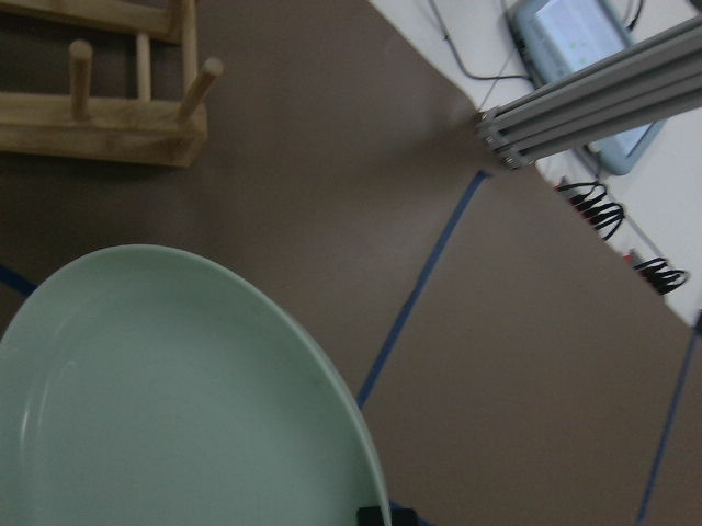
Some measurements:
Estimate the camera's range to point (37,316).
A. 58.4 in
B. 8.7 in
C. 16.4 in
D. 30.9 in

B

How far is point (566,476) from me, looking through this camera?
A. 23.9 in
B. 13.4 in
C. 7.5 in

A

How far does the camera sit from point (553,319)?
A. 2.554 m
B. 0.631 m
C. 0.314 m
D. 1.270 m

B

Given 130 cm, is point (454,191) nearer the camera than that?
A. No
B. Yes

B

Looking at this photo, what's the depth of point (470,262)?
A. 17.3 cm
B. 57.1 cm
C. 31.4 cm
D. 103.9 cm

B

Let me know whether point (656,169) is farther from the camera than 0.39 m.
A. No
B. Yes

B

